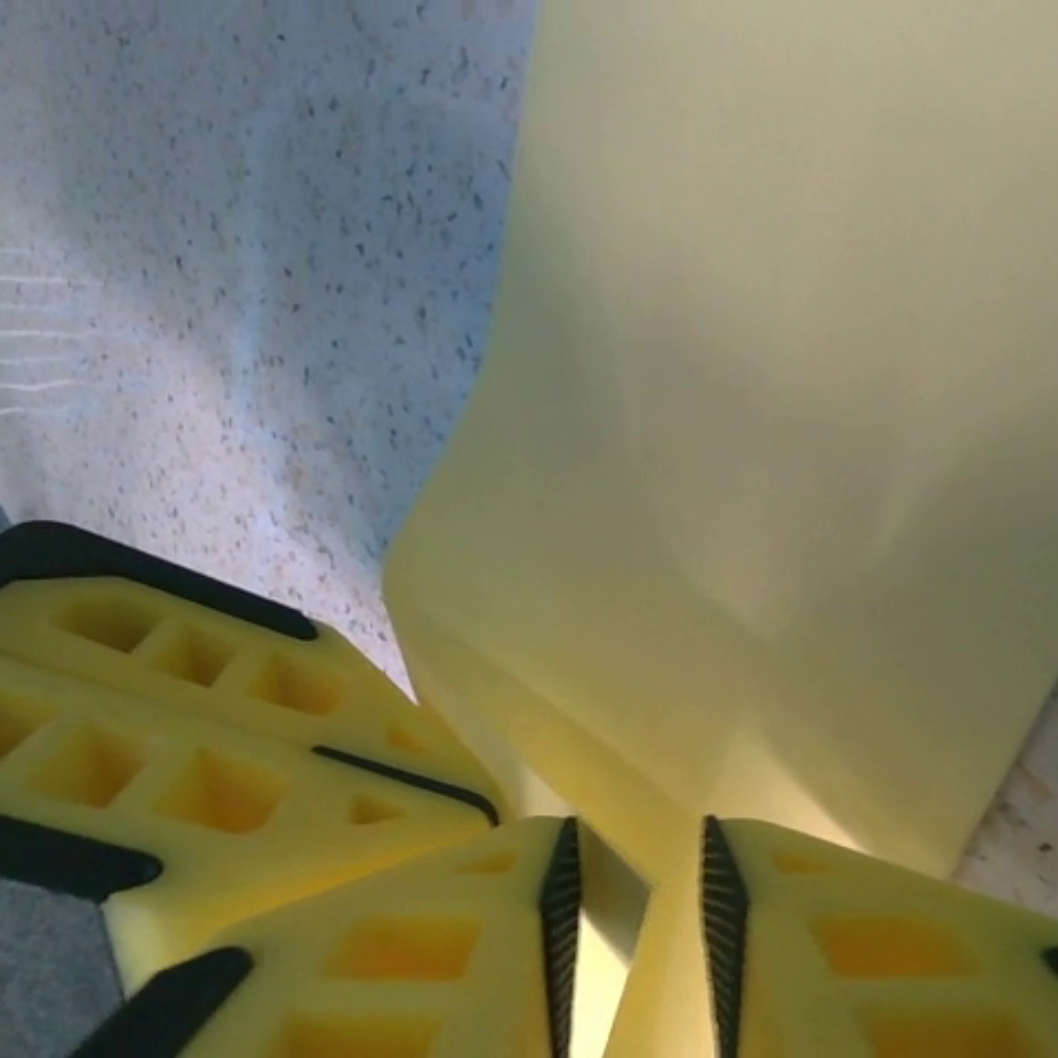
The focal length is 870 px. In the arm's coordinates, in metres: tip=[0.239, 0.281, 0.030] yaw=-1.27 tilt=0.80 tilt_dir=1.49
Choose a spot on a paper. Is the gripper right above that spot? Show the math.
Paper: at (869, 397)
Where the gripper would land: (774, 780)
Gap right in the picture: about 0.012 m
Gap up in the picture: about 0.049 m
Picture right, in the arm's axes = (cos(yaw), sin(yaw)) = (cos(-1.27), sin(-1.27)) = (0.296, -0.955)
Picture up, in the arm's axes = (-sin(yaw), cos(yaw)) = (0.955, 0.296)
Move = gap right * picture right + gap up * picture up = 0.012 * (0.296, -0.955) + 0.049 * (0.955, 0.296) = (0.050, 0.003) m
Goal = tip + move = (0.239, 0.281) + (0.050, 0.003) = (0.289, 0.284) m
Distance to move = sqrt(0.050^2 + 0.003^2) = 0.050 m
Lined up (within 0.02 m)? 0.050 >= 0.02, so no
